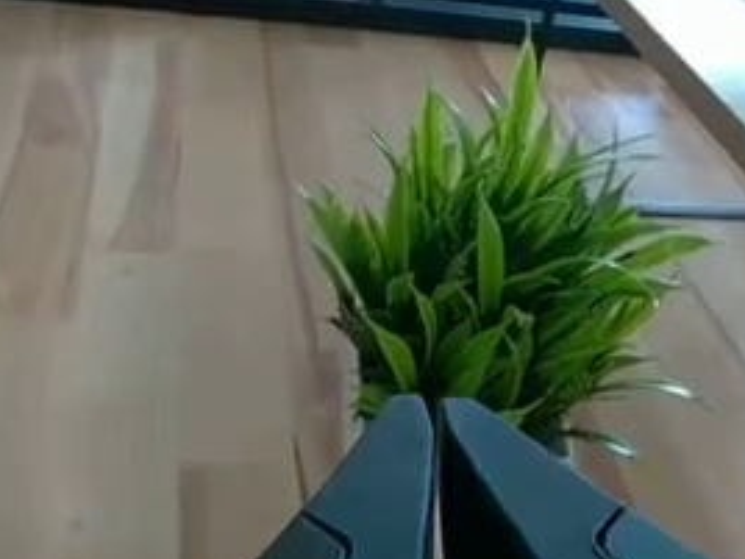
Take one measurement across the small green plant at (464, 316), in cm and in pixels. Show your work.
Actual size ≈ 9.4 cm
Edges: (358, 388), (628, 206)
Size in the image = √((628 − 358)² + (388 − 206)²) = 326 px
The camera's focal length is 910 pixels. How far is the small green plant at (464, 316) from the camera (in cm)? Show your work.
Distance from the camera = focal length × actual size / size in the image = 910 × 9.4 / 326 = 26.2 cm
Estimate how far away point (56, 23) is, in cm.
60.5
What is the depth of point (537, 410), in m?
0.26
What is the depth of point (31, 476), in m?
0.32
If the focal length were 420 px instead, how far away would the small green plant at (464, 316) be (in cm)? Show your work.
Distance from the camera = focal length × actual size / size in the image = 420 × 9.4 / 326 = 12.1 cm
